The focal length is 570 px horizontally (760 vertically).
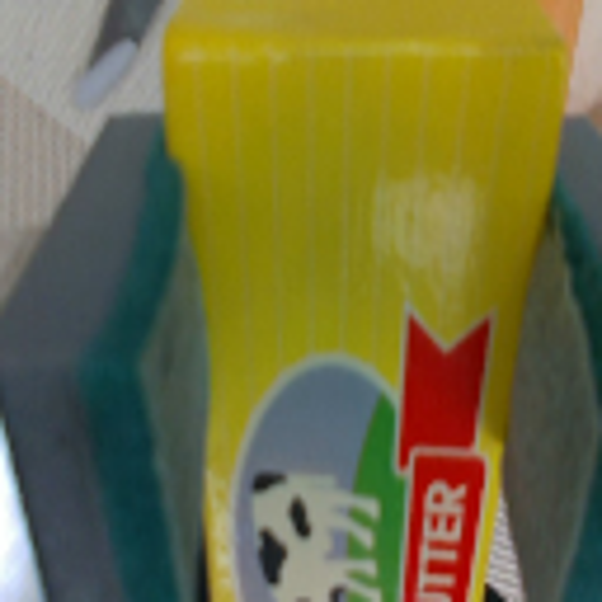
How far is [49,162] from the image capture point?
20.0 cm

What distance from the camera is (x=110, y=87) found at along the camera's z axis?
19.1 centimetres

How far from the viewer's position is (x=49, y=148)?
0.649 feet

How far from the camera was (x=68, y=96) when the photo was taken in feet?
0.627

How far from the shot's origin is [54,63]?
0.612 feet

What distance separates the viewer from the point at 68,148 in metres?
0.198

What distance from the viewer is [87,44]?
18.5 cm
